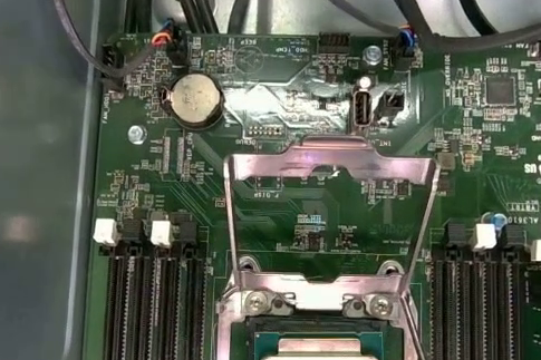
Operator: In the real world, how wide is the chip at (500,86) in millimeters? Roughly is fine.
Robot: ~12 millimeters.
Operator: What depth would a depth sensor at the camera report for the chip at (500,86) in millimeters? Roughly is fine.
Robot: ~177 millimeters.
